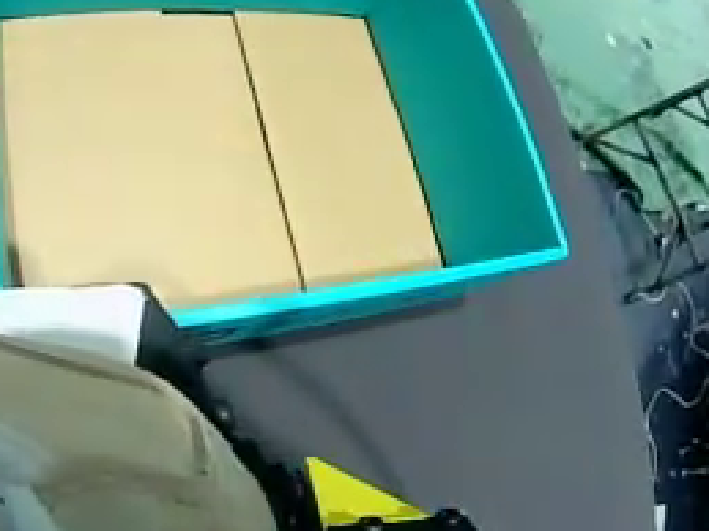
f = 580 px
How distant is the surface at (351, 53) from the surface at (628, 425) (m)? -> 0.513 metres.
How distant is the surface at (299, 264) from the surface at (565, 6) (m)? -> 2.408 metres.
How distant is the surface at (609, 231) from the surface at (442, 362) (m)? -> 1.721 metres.
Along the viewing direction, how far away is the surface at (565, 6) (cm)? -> 230.8 centimetres.
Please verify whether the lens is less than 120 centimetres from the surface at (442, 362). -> Yes.
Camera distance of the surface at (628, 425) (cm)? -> 61.3 centimetres.
